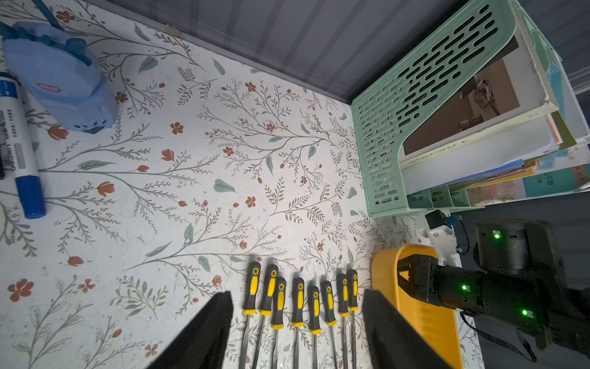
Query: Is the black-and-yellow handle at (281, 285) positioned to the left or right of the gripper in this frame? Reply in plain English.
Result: The black-and-yellow handle at (281, 285) lies to the gripper's left.
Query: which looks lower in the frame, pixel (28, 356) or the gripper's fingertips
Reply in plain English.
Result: Pixel (28, 356) is lower in the frame.
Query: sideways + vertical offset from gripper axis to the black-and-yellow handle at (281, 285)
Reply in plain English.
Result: Aligning the claw with the black-and-yellow handle at (281, 285) in the gripper's own frame takes 1.8 cm to the left and 16.8 cm down.
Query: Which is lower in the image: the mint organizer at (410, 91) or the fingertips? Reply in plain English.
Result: In the image, the fingertips appear lower than the mint organizer at (410, 91).
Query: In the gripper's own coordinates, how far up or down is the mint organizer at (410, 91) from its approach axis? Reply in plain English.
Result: For the arm to point straight at the mint organizer at (410, 91), its up/down shift in the end effector's frame is 6.0 cm up.
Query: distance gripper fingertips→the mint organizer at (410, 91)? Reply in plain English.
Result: Measured from the fingertips, the mint organizer is 39.1 cm away.
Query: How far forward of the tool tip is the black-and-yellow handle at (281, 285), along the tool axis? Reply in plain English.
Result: Along the gripper's pointing direction, the black-and-yellow handle at (281, 285) lies ahead of the fingertips by 14.2 cm.
